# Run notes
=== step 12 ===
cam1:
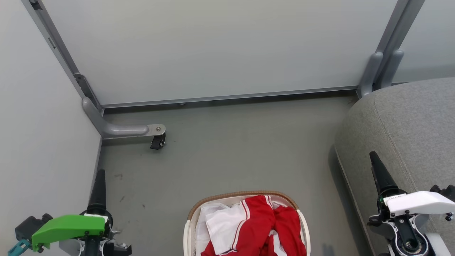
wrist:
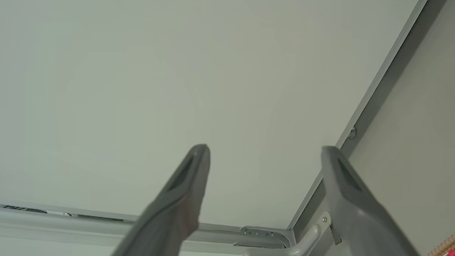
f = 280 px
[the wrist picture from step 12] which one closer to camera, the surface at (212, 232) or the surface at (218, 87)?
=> the surface at (218, 87)
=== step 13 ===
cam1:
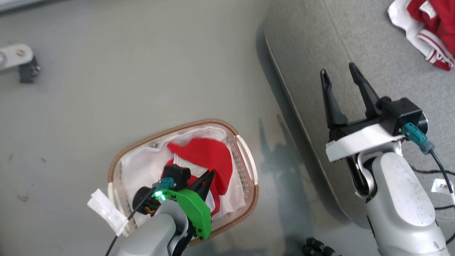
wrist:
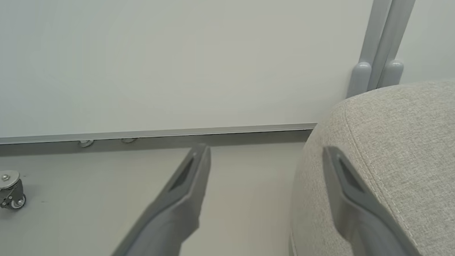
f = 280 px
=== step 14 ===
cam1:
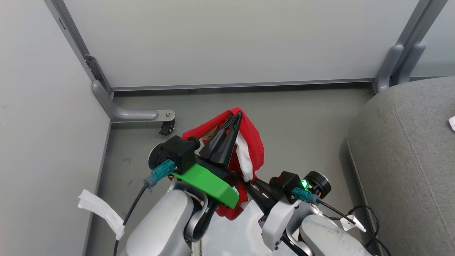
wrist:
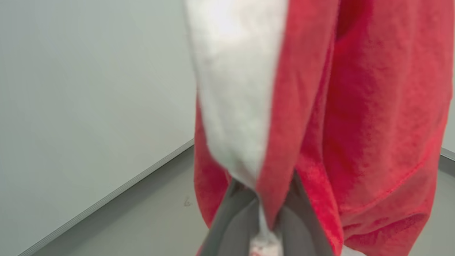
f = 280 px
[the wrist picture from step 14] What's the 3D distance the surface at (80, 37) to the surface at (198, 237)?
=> 406 mm
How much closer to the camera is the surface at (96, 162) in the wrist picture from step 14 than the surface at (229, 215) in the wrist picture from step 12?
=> 343 mm
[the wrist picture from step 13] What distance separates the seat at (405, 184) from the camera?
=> 206 mm
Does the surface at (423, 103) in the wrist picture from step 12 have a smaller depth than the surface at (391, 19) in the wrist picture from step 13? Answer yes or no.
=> no
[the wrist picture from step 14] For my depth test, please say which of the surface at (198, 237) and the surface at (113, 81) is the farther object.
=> the surface at (198, 237)
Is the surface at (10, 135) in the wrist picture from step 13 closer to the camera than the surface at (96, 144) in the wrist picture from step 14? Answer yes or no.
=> no
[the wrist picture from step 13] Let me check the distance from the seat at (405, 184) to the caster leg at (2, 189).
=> 719 mm
